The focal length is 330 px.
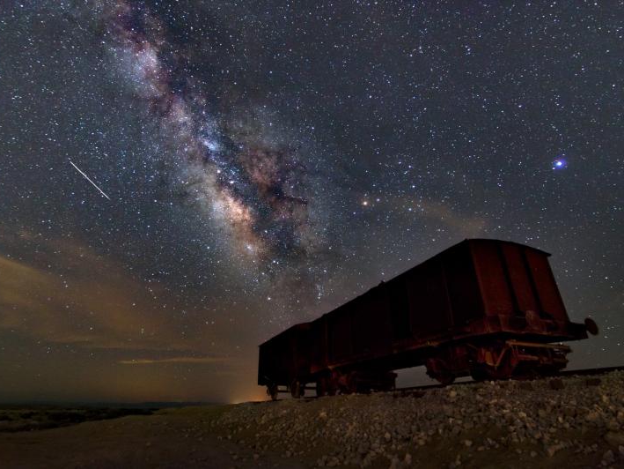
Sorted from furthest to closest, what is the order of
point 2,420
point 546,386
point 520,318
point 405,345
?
point 2,420, point 405,345, point 520,318, point 546,386

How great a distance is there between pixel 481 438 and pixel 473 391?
1.85 metres

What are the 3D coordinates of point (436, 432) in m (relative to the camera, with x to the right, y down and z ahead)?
(1.97, 3.14, 5.24)

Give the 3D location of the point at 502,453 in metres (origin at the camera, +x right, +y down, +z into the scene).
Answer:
(2.28, 2.63, 3.98)

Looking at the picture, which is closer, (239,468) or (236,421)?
(239,468)

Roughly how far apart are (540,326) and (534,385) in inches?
129

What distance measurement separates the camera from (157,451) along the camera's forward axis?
7.62 metres

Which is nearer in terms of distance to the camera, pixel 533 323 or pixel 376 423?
pixel 376 423

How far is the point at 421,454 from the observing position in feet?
15.8

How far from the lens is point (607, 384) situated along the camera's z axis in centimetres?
517

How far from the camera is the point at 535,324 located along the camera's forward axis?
27.8 ft

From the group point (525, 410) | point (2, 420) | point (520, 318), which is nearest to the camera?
point (525, 410)

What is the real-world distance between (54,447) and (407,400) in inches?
371

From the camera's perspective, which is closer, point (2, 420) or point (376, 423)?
point (376, 423)

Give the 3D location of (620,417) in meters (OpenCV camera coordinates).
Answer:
(3.51, 2.09, 3.84)

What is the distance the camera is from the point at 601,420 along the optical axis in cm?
391

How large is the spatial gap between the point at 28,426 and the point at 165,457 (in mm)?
12696

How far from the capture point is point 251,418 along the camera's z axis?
34.3 feet

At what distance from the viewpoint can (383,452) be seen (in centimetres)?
534

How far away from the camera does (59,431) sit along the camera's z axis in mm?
11453

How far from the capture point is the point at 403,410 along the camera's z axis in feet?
21.8

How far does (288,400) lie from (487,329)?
22.9 feet

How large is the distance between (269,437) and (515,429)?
595 cm
